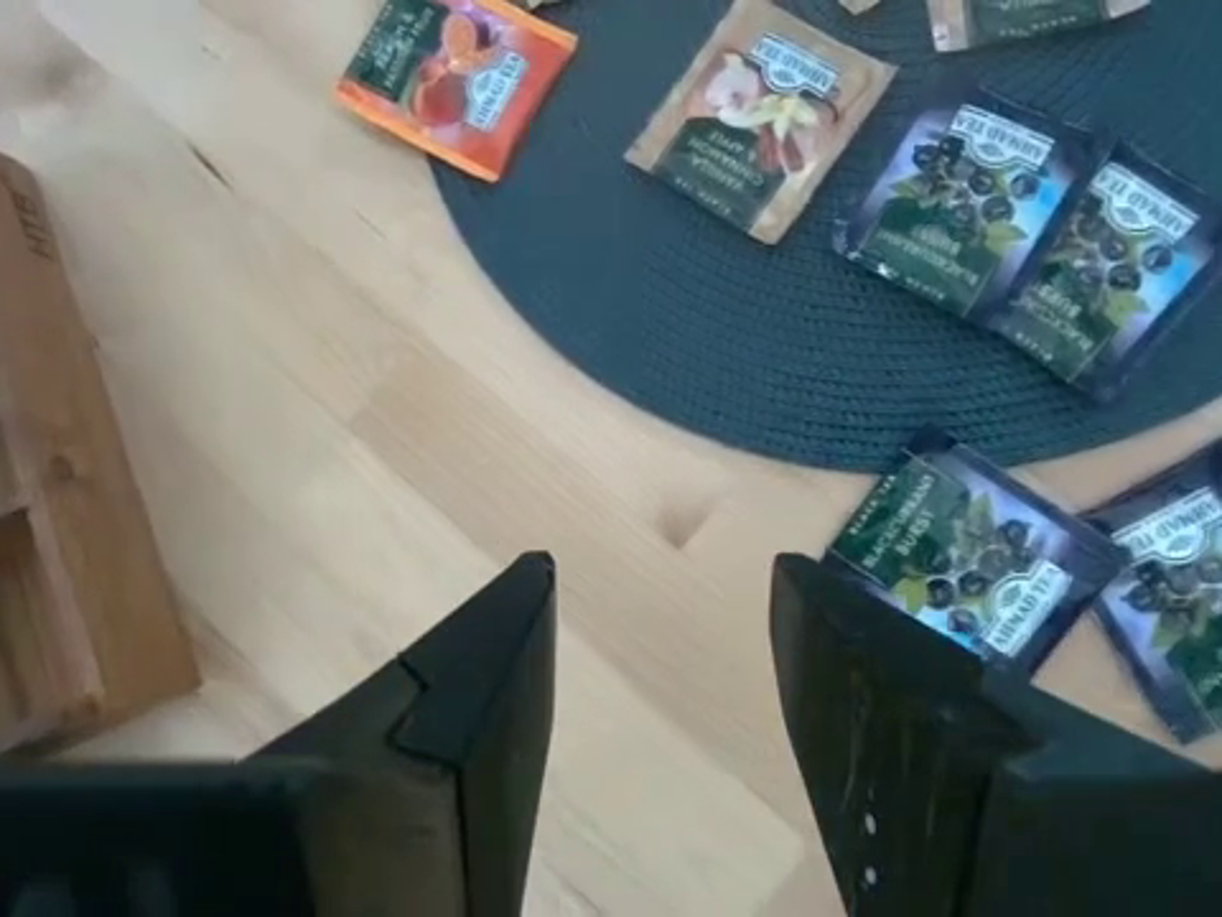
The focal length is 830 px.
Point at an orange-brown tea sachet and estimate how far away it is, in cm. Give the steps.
Location: (780, 90)
Opposite edges: (693, 66), (831, 162)
Apparent size = sqrt((831 - 693)^2 + (162 - 66)^2) = 168 px
True size: about 6.3 cm
Depth = focal length * true size / apparent size = 830 * 6.3 / 168 = 31.1 cm
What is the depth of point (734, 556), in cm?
29.1
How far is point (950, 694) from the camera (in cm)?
7.0
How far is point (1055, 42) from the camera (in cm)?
28.4
